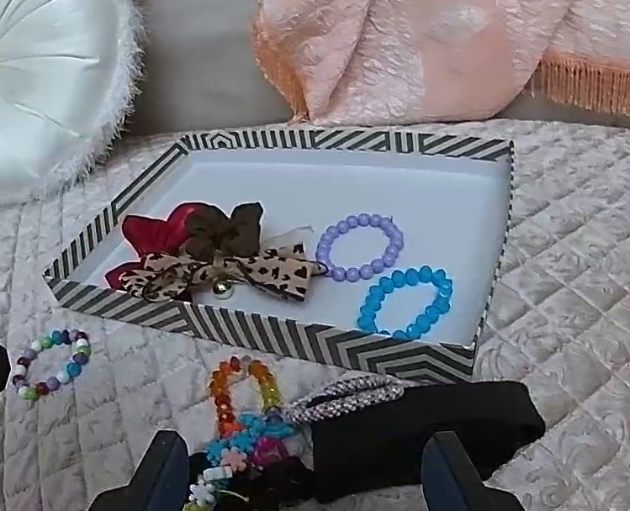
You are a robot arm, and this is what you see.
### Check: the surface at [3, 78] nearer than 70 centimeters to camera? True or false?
true

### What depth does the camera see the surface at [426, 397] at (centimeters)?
23.5

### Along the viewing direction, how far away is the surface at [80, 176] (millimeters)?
585

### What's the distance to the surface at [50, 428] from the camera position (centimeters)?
29.5

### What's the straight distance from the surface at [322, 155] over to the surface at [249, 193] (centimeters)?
7.7

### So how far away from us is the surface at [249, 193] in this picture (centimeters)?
47.3

